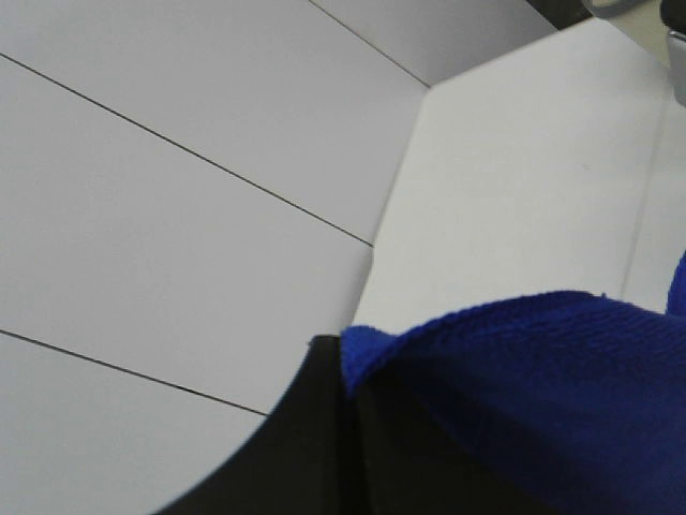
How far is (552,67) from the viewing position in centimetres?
92.3

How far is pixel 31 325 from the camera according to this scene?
830 millimetres

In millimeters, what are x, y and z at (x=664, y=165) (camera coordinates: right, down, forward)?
(399, -84, 660)

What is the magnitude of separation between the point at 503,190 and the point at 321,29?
1.729 feet

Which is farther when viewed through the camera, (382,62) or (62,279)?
(382,62)

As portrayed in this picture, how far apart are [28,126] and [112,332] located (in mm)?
359

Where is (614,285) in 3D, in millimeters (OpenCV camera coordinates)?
(333, 63, 649)

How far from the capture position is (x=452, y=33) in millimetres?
1285

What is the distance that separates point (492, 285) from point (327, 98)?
0.554 meters

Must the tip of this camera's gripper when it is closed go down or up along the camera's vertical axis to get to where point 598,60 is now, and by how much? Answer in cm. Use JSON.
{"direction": "up", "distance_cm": 30.3}

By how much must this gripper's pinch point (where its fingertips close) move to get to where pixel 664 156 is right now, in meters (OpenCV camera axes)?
(0.403, -0.129, 0.545)

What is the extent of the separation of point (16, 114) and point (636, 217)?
0.916 metres

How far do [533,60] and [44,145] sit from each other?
85.9 cm

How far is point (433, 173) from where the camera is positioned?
1102mm

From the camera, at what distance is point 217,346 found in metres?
0.992

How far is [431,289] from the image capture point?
94.2cm

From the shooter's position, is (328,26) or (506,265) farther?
(328,26)

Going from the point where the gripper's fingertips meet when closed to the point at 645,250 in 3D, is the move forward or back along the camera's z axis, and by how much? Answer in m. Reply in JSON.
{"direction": "forward", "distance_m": 0.514}

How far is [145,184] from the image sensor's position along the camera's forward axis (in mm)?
950

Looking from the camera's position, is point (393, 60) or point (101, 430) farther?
point (393, 60)

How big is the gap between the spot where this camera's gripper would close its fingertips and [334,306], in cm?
100.9

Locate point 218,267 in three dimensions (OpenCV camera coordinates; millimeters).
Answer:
(-235, 64, 1010)

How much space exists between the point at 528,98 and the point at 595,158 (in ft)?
0.750

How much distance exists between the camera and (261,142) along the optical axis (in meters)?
1.069

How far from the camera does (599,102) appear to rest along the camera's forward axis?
796 millimetres
